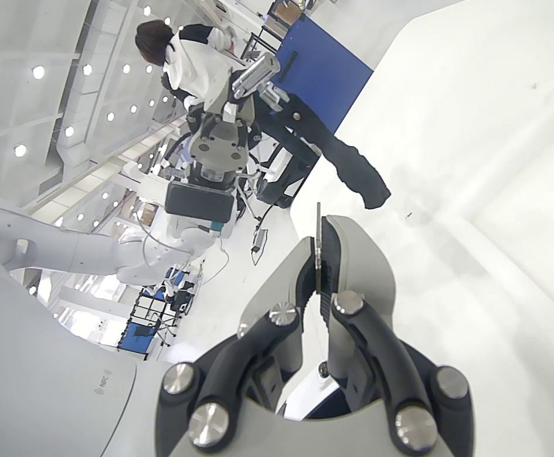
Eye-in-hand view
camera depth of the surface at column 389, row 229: 41 cm
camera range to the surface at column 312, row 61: 167 cm
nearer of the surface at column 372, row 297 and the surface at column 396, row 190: The surface at column 372, row 297
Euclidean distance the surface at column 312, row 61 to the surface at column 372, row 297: 189 cm
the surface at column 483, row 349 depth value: 22 cm
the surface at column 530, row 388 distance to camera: 18 cm
